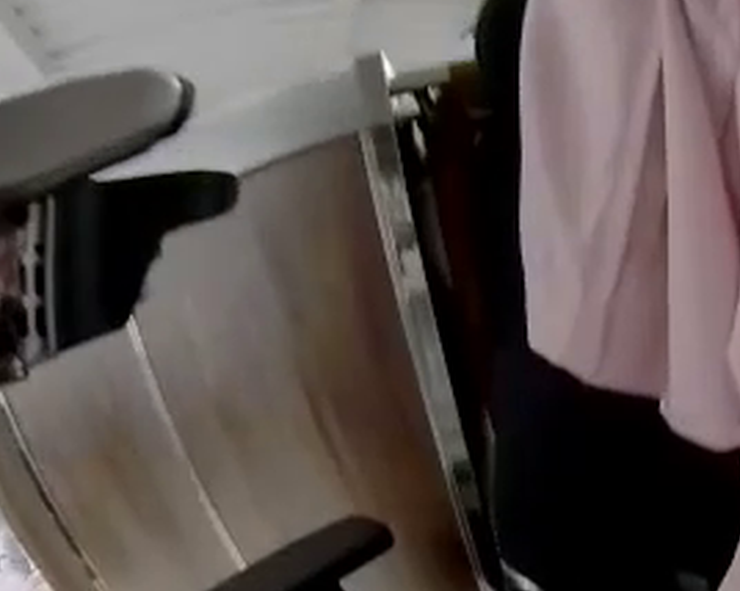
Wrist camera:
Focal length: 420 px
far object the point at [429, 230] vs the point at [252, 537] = point at [252, 537]
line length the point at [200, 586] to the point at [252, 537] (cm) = 16.9
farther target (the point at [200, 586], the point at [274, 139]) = point at [200, 586]
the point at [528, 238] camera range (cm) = 29.9
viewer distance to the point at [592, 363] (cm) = 23.7
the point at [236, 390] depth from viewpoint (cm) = 52.3
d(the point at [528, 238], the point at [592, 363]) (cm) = 10.6
